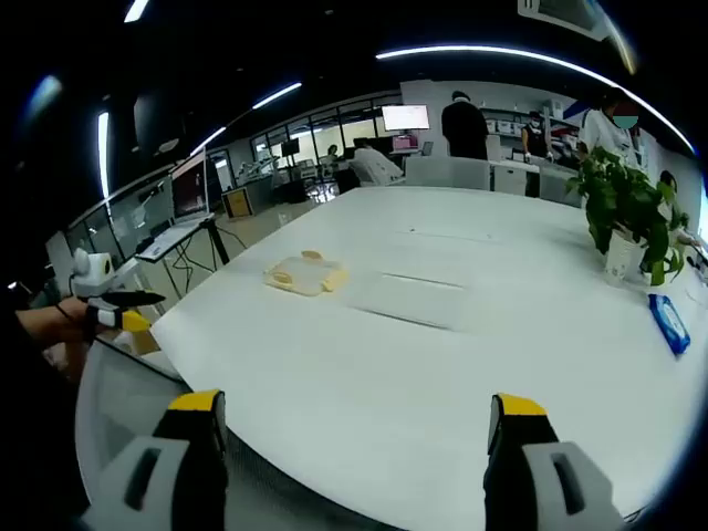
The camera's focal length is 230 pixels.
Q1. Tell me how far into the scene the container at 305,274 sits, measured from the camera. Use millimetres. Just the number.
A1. 492

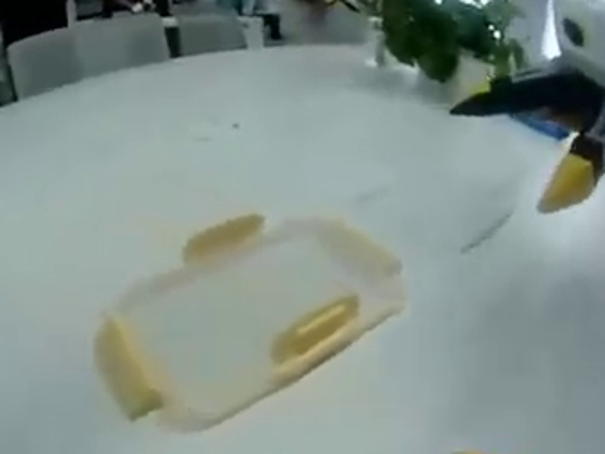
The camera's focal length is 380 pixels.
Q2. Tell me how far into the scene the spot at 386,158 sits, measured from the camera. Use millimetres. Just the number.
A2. 450

